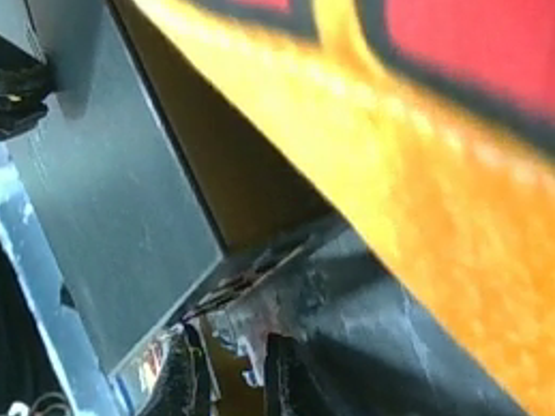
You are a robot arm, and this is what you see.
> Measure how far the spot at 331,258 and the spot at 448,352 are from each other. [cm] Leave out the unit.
2.7
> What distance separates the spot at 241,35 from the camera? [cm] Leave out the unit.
6.2
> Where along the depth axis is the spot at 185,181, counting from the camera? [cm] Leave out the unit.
9.0
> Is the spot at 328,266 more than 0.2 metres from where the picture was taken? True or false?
false
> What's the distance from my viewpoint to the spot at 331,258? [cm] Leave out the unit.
12.3
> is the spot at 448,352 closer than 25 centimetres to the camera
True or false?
true
